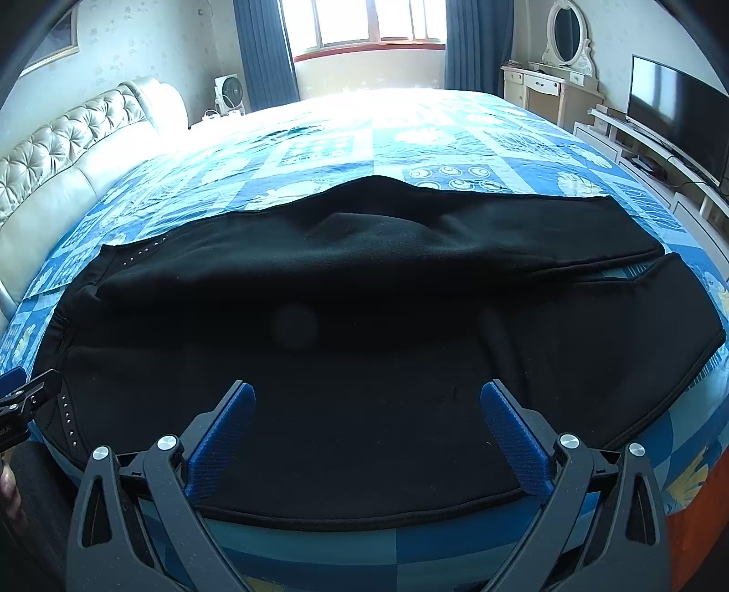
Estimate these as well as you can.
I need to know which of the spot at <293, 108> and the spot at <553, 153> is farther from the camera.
the spot at <293, 108>
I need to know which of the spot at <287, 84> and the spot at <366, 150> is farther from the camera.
the spot at <287, 84>
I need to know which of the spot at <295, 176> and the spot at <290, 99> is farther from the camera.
the spot at <290, 99>
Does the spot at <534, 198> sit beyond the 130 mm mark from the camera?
yes
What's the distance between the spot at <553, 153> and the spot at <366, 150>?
409 mm
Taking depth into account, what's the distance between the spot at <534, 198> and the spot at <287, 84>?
3065 mm
